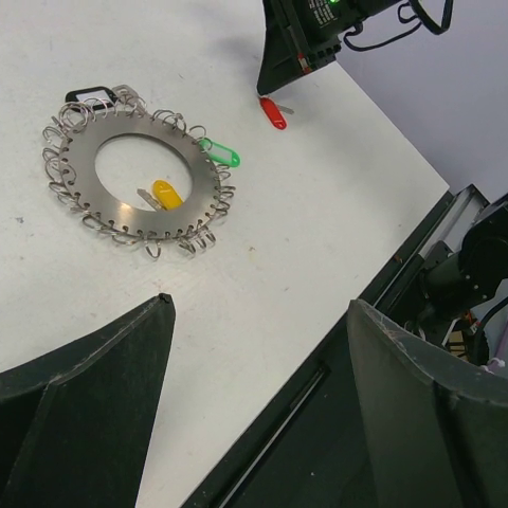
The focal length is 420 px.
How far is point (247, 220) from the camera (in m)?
0.41
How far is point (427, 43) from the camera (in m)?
0.64
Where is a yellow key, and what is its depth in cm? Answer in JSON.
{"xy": [164, 193], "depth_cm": 36.5}
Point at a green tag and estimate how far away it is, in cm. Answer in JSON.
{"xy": [218, 152], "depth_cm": 42.7}
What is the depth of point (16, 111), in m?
0.34
